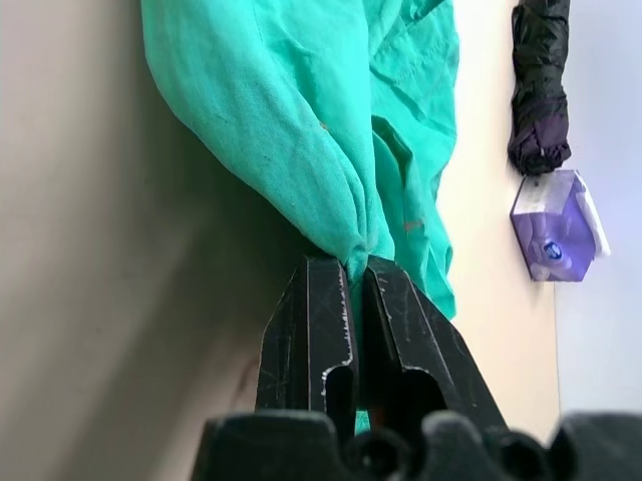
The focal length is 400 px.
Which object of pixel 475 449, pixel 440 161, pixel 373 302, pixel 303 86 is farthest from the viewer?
pixel 440 161

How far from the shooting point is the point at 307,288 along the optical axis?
72 mm

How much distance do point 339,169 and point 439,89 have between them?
0.19 meters

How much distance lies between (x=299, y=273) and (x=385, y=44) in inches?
7.00

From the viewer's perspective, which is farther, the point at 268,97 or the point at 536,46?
the point at 536,46

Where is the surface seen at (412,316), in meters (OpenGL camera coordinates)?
(0.016, -0.014, -0.068)

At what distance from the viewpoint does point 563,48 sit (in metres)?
0.51

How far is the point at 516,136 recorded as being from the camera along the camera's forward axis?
503 mm

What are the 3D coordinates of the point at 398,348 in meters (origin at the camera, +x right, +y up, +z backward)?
(0.013, -0.018, -0.062)

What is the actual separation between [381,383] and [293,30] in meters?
0.09

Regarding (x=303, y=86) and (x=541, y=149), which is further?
(x=541, y=149)

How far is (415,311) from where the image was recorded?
69 mm

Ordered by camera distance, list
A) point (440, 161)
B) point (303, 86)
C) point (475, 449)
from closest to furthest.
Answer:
point (475, 449) → point (303, 86) → point (440, 161)

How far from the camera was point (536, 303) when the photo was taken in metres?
0.55

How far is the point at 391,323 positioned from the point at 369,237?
2.7cm

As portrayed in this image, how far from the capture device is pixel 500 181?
1.544ft

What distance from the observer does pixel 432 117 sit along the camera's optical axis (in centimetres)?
24.2

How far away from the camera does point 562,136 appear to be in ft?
1.56

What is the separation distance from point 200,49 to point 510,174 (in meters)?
0.49

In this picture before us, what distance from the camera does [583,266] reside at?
1.637 feet

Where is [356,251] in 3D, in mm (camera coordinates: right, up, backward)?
(8, -3, -85)

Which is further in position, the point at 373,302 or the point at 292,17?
the point at 292,17
